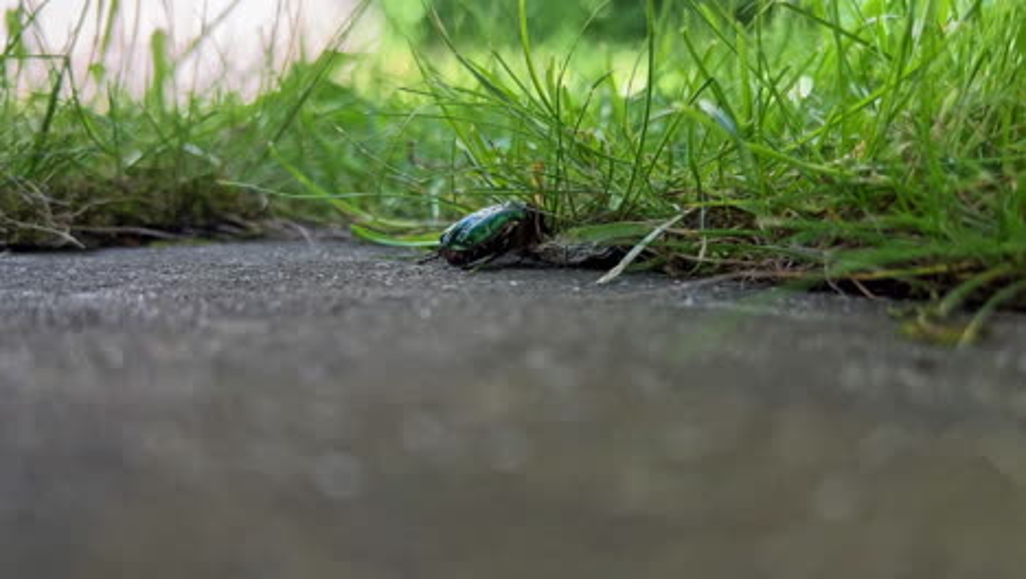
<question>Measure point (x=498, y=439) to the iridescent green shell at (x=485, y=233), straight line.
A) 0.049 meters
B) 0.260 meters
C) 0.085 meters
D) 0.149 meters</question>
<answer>C) 0.085 meters</answer>
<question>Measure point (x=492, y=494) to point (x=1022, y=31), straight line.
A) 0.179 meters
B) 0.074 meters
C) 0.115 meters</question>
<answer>C) 0.115 meters</answer>
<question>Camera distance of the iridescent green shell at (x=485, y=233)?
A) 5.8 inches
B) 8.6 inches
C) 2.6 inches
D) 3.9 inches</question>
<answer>B) 8.6 inches</answer>
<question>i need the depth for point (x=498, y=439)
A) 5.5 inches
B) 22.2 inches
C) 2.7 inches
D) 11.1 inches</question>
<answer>A) 5.5 inches</answer>
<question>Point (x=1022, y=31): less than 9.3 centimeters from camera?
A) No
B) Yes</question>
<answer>A) No</answer>
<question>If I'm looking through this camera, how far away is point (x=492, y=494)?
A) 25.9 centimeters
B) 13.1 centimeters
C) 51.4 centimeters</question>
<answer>B) 13.1 centimeters</answer>
